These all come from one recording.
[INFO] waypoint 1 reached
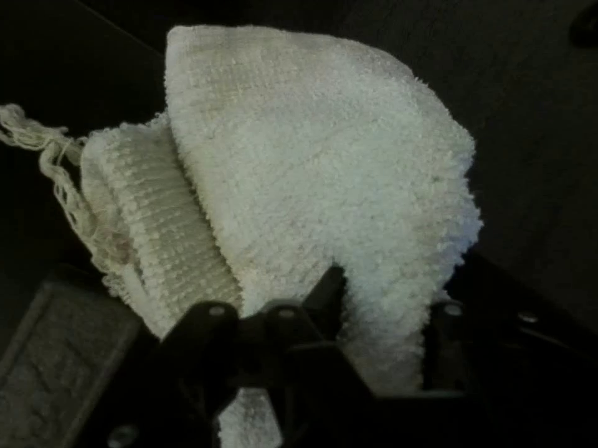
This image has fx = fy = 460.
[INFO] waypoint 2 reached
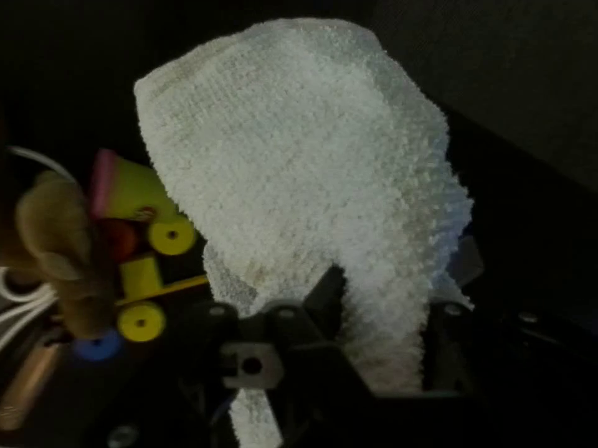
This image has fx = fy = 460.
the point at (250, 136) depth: 169 mm
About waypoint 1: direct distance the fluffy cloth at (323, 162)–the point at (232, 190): 34 mm
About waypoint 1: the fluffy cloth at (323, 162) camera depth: 156 mm
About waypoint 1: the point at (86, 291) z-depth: 206 mm
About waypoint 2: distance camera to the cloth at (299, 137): 166 mm
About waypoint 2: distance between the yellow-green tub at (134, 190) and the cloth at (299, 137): 184 mm
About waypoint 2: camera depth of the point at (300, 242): 156 mm
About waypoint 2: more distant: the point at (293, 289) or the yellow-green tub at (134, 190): The yellow-green tub at (134, 190)
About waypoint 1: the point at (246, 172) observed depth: 162 mm
